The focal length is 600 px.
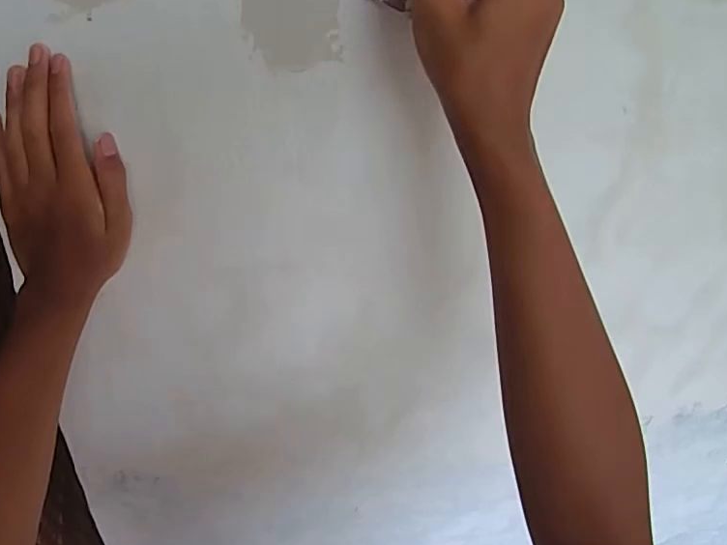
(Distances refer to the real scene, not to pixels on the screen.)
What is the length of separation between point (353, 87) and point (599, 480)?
10.97 inches

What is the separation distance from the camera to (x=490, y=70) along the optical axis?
27.8cm

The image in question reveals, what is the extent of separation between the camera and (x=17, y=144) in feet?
1.053

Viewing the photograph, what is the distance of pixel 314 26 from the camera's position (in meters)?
0.341

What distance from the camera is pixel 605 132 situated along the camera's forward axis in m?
0.418

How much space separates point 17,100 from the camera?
31.2cm

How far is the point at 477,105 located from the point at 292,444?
390mm

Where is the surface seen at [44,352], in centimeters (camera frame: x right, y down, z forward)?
(-20.3, 5.2, 34.0)

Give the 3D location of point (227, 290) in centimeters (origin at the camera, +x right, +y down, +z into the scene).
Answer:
(-10.3, 1.3, 44.1)

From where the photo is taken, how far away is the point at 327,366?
50.2cm

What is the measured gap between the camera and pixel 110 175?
1.157ft

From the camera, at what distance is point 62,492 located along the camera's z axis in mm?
750

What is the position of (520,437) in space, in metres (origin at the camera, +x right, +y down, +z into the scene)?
(0.094, 0.093, 0.327)

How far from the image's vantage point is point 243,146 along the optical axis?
0.378 meters

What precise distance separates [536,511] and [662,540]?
814mm
